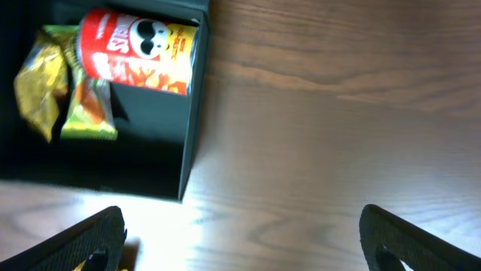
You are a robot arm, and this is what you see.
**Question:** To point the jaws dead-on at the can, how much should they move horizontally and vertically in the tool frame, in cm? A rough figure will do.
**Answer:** 9 centimeters left, 5 centimeters up

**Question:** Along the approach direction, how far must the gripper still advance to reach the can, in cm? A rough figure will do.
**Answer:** 15 centimeters

